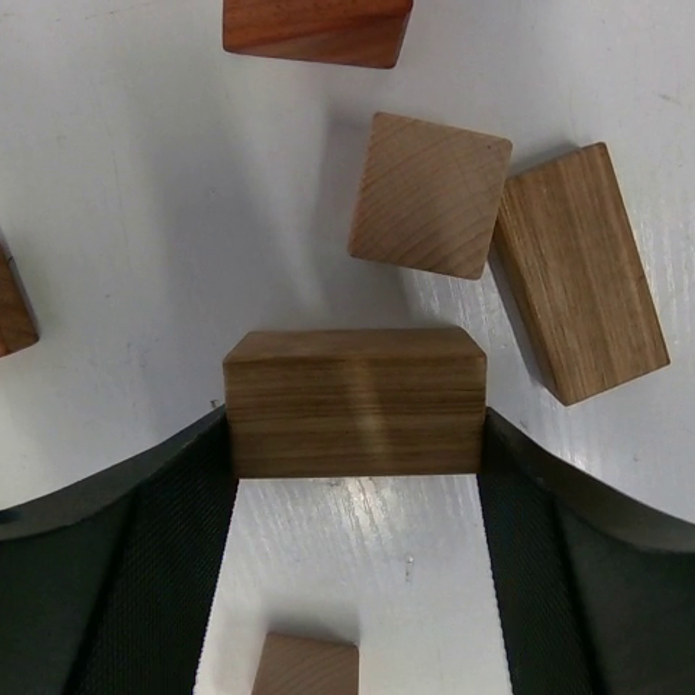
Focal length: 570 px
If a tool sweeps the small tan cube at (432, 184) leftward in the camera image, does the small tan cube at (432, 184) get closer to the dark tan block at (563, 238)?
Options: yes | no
no
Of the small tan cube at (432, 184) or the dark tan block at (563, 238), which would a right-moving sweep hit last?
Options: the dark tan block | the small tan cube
the dark tan block
